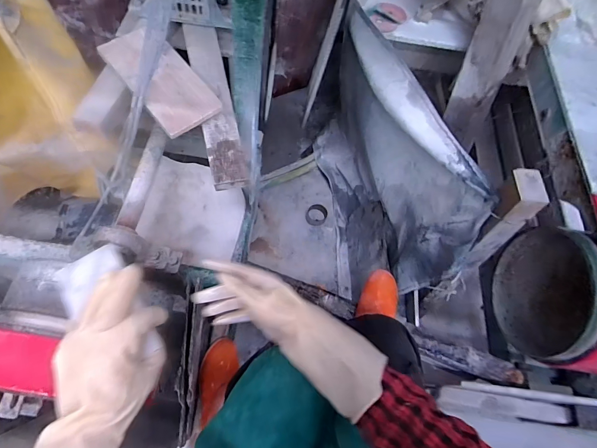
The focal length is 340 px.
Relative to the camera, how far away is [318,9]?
4.420ft

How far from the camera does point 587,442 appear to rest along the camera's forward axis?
3.843 feet

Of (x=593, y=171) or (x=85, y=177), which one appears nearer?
(x=593, y=171)

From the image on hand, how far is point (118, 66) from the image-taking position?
0.62 meters

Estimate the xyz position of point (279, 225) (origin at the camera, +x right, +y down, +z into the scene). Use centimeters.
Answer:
(-8.5, 0.8, 140.7)

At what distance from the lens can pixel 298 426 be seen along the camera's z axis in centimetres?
46.0

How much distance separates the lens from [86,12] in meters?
0.90

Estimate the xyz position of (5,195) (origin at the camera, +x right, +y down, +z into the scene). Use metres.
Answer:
(-0.915, -0.090, 0.984)

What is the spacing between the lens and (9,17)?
47.7 centimetres

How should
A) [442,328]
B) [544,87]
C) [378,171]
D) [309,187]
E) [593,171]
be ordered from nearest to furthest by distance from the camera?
[593,171] < [544,87] < [378,171] < [442,328] < [309,187]

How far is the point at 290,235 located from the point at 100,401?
3.580ft

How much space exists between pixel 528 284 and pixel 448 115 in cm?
50.5

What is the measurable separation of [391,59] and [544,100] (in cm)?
34.9

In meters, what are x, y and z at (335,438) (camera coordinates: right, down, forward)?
(0.049, 0.300, 0.488)

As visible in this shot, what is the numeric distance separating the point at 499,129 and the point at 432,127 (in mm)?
423

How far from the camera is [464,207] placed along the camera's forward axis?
0.84 m

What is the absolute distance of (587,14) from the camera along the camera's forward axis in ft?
2.89

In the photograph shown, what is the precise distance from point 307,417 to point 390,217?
85.0 cm

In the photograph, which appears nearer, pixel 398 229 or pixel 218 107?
pixel 218 107

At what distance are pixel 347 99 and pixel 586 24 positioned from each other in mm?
624

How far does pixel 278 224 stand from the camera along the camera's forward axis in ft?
4.63

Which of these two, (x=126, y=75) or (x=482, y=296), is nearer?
(x=126, y=75)

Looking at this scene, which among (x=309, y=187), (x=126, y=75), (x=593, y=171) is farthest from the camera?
(x=309, y=187)
